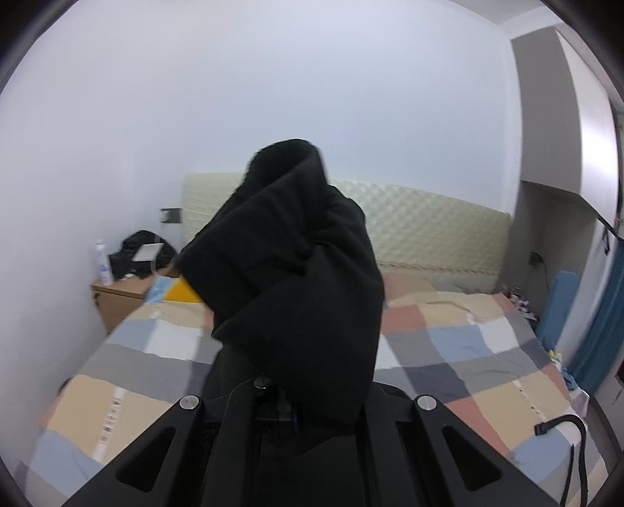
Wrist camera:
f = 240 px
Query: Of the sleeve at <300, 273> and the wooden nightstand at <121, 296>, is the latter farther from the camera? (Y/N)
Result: Y
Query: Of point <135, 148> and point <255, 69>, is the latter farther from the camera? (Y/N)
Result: N
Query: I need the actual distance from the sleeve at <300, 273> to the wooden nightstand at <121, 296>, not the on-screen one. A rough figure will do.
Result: Taking depth into account, the sleeve at <300, 273> and the wooden nightstand at <121, 296> are 116 cm apart.
